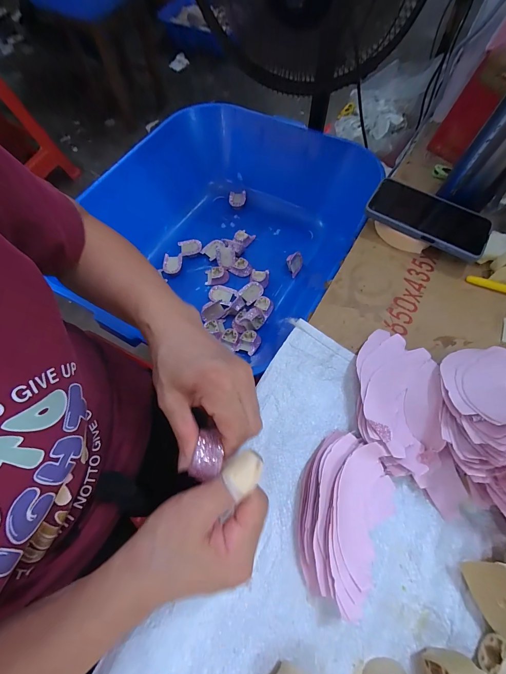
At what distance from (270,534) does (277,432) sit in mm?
97

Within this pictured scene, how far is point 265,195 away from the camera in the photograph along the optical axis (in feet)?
2.54

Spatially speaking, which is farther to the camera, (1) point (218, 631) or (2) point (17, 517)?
(1) point (218, 631)

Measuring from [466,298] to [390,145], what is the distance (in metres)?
0.85

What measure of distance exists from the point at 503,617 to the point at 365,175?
807mm

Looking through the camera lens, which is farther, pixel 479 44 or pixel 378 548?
pixel 479 44

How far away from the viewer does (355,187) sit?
79.1 centimetres

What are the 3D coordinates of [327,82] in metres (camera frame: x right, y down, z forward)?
(0.129, -0.439, 0.497)

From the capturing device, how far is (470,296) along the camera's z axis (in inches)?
15.51

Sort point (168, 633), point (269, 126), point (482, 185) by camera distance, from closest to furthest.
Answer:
point (168, 633) → point (482, 185) → point (269, 126)

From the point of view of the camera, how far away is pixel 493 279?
1.273ft

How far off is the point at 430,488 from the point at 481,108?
0.54m

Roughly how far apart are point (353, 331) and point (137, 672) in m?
0.39

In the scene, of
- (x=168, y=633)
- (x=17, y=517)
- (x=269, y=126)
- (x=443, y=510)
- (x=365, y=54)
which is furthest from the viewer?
(x=269, y=126)

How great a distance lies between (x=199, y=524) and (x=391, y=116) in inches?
50.96

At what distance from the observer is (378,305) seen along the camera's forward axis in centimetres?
38.5

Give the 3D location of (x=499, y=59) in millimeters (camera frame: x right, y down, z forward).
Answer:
(321, -363, 376)

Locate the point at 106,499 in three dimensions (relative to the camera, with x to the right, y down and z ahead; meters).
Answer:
(-0.157, 0.174, 0.308)

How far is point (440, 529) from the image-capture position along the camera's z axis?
28.1 centimetres

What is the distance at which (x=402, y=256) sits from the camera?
413mm

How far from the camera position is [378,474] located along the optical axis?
0.29m

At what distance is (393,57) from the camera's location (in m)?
0.90

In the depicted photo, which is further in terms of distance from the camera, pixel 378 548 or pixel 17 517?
pixel 378 548
